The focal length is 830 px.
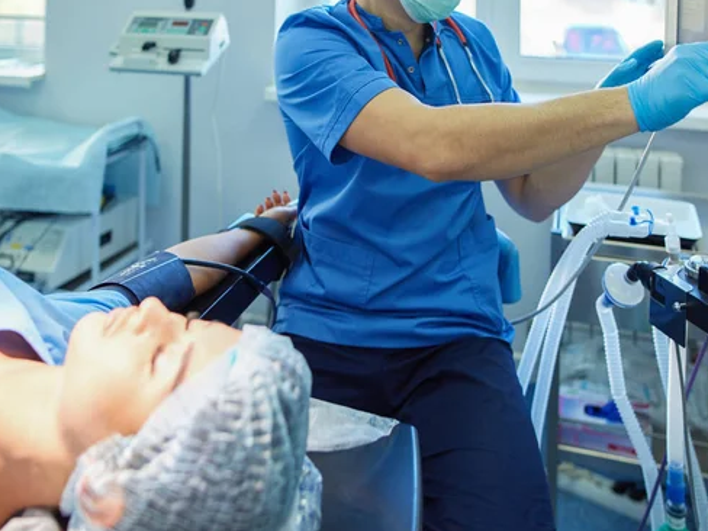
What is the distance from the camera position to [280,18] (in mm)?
2892

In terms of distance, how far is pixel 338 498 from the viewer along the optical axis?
0.97 m

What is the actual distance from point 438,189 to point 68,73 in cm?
206

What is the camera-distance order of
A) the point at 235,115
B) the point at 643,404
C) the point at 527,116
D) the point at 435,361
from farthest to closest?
the point at 235,115
the point at 643,404
the point at 435,361
the point at 527,116

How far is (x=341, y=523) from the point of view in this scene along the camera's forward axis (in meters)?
0.93

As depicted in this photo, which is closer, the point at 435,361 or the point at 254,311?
the point at 435,361

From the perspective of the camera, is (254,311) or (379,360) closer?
(379,360)

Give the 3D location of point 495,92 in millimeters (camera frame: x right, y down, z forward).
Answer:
(290, -355, 1712)

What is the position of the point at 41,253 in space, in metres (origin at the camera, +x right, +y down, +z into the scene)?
(-0.95, -0.04, 2.55)

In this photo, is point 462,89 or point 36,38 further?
point 36,38

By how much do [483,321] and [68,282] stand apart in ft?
5.29

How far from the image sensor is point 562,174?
1.67m

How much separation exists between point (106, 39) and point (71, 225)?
33.0 inches

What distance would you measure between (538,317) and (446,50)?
592 mm

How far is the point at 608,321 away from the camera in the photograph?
1619 millimetres

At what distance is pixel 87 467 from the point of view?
30.2 inches

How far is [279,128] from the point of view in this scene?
2.92 metres

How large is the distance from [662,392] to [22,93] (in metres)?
2.52

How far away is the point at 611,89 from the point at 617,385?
0.68 metres

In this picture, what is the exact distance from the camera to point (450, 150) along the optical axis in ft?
4.24

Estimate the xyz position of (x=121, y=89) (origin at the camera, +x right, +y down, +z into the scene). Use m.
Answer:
(-0.86, -0.65, 3.08)

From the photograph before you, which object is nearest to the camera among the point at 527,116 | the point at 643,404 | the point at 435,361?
the point at 527,116

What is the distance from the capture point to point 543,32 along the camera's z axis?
2.82 meters
